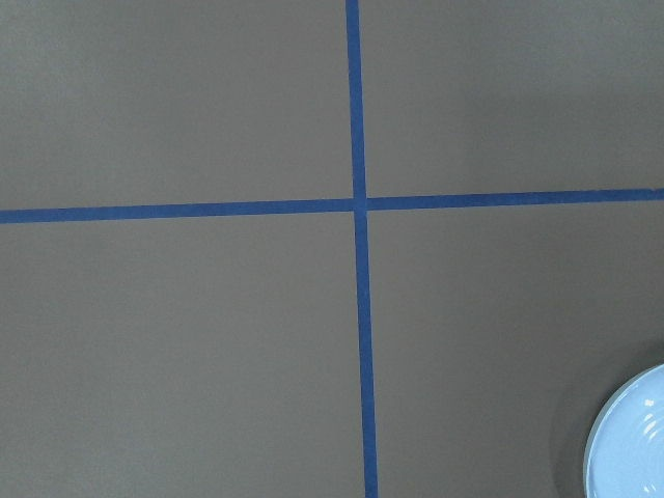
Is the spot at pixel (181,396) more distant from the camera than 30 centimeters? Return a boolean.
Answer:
true
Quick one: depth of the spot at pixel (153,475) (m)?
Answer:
0.372 meters
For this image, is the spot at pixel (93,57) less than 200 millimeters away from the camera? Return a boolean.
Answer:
false
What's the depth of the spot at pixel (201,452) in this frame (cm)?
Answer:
37.3 centimeters
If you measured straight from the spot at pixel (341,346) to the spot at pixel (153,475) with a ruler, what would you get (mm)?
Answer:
177 millimeters
